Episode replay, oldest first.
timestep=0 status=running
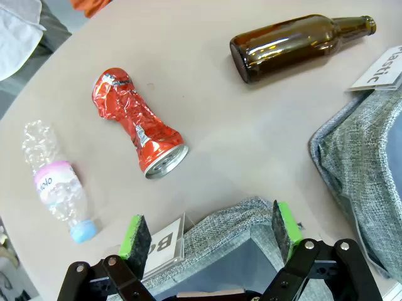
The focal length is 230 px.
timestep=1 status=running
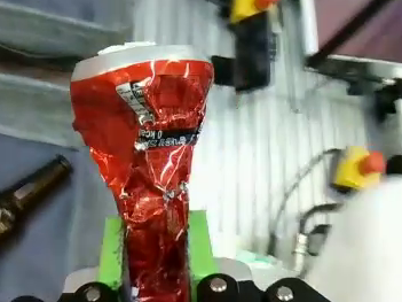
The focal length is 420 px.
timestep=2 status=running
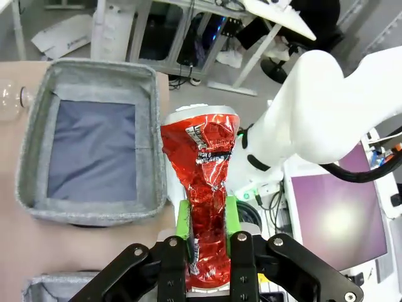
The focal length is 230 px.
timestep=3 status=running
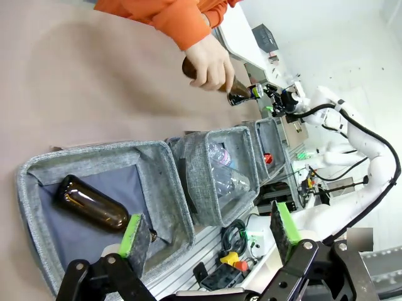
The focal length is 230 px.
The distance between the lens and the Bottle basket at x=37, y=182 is 274 millimeters.
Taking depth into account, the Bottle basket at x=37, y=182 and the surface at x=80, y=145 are 109 millimeters apart.
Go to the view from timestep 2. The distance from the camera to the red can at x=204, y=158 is 130 millimeters.
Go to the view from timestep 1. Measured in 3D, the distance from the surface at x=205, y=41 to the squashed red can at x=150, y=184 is 656 millimeters.
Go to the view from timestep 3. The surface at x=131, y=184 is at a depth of 427 millimeters.
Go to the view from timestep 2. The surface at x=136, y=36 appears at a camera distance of 1355 millimeters.
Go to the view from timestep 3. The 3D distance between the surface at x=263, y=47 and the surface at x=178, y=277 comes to 1960 millimeters.
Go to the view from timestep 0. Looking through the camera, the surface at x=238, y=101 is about 246 millimeters away.
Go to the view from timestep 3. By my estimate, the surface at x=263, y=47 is 1882 millimeters from the camera.
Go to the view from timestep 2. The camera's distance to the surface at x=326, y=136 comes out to 302 millimeters.
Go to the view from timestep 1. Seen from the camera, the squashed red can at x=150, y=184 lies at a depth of 138 millimeters.
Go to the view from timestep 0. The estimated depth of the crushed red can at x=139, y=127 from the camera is 212 millimeters.
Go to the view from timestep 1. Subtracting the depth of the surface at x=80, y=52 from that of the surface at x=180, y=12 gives 313 millimeters.
